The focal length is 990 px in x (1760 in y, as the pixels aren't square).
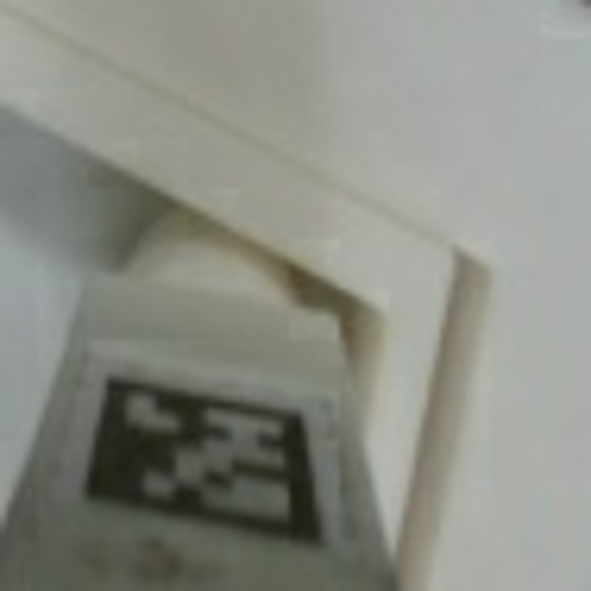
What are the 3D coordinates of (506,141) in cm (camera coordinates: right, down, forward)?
(2.5, -1.1, 12.7)

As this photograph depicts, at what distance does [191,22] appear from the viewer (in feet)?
0.403

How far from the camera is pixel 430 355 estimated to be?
0.129 m

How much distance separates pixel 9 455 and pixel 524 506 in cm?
7.7

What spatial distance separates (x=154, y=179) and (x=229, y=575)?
5.6 cm

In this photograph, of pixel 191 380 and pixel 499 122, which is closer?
pixel 191 380

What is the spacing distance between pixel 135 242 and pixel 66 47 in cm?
3.2

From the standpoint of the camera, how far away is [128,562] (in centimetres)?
7.2

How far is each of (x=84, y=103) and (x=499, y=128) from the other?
0.168 feet

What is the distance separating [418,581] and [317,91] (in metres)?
0.038

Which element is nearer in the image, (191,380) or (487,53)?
(191,380)

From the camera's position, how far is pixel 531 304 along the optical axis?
0.129 meters

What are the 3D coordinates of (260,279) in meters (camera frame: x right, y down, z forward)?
(-0.005, -0.001, 0.132)

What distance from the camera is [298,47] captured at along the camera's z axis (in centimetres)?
12.4

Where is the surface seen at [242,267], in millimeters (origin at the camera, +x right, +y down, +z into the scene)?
(-7, -2, 132)

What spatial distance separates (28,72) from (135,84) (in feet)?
0.045

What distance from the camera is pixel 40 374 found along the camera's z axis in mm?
153

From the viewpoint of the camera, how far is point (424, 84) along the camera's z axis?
4.94 inches

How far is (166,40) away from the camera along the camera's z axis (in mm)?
123

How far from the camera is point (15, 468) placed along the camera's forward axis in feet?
0.507
